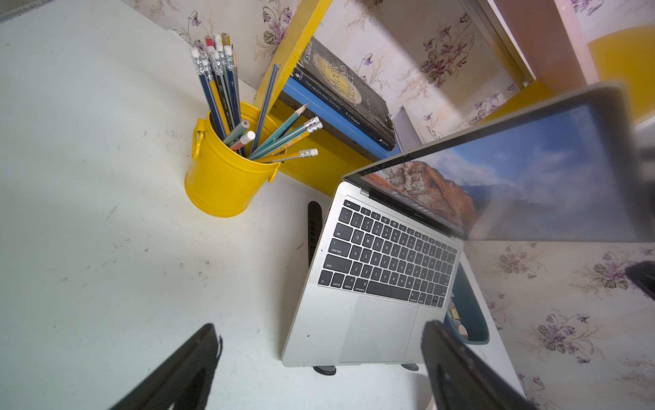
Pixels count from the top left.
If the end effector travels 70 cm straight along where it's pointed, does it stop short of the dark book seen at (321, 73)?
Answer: no
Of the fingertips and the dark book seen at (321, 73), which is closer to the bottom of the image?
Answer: the fingertips
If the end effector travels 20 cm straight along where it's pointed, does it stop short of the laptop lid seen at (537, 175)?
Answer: no
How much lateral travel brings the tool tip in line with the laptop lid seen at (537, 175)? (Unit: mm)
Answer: right: 159 mm
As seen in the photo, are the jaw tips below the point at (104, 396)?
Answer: no
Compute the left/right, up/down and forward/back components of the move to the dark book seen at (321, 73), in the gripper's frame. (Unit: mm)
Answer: left: 3 mm, up: 95 mm, forward: 354 mm
